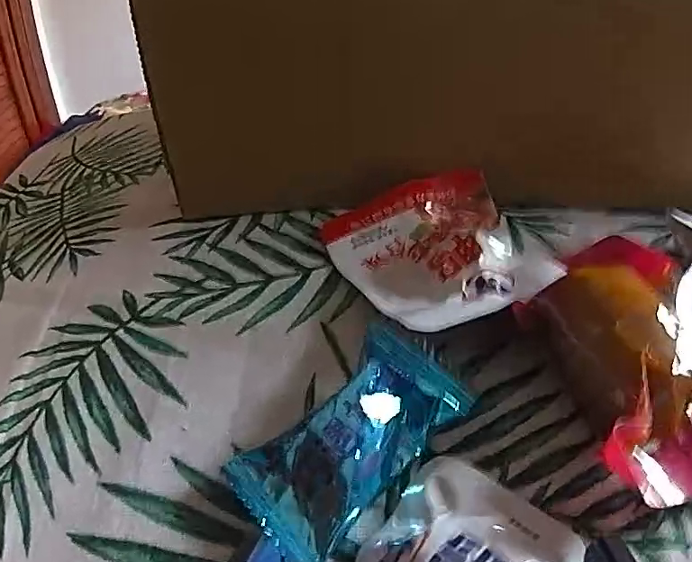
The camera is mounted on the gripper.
Input: Which one is more distant from the lens: the crinkly blue wrapper at pixel (341, 448) or point (305, 259)?
Options: point (305, 259) | the crinkly blue wrapper at pixel (341, 448)
Output: point (305, 259)
Input: Which one is more distant from the lens: point (78, 72) or point (330, 556)?
Options: point (330, 556) | point (78, 72)
Output: point (78, 72)
Input: Which one is more distant from the lens: point (201, 86) or point (75, 513)?
Options: point (201, 86) | point (75, 513)
Output: point (201, 86)
Input: What's the depth to point (56, 348)?
Options: 8.7 centimeters | 19.0 centimeters
Output: 19.0 centimeters
Input: Compute the depth of point (624, 102) in camera coordinates.
Options: 13.2 centimeters | 38.8 centimeters | 18.9 centimeters | 27.1 centimeters
Output: 18.9 centimeters
Input: Give the 3D distance separating the crinkly blue wrapper at pixel (341, 448) and point (78, 72).
Options: 421.1 centimeters | 223.0 centimeters | 118.1 centimeters | 62.5 centimeters
Output: 223.0 centimeters
